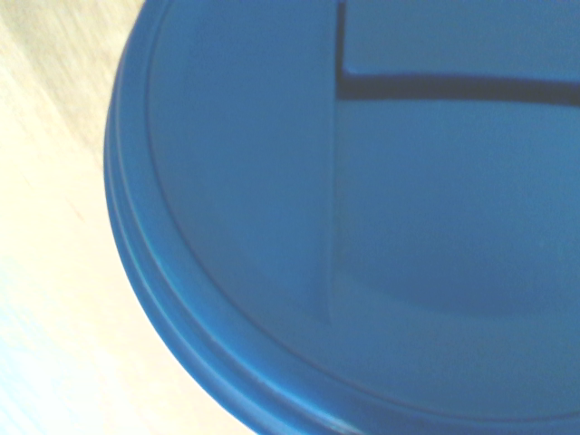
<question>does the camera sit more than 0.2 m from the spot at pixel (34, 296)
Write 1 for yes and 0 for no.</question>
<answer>1</answer>
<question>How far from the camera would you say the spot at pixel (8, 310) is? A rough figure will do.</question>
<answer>Somewhere near 0.33 m.</answer>
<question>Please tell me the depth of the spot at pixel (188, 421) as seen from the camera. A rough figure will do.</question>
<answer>That's 0.41 m.</answer>
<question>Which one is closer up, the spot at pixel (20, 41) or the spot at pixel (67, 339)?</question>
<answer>The spot at pixel (20, 41) is in front.</answer>
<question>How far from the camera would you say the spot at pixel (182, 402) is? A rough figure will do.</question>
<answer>That's 0.40 m.</answer>
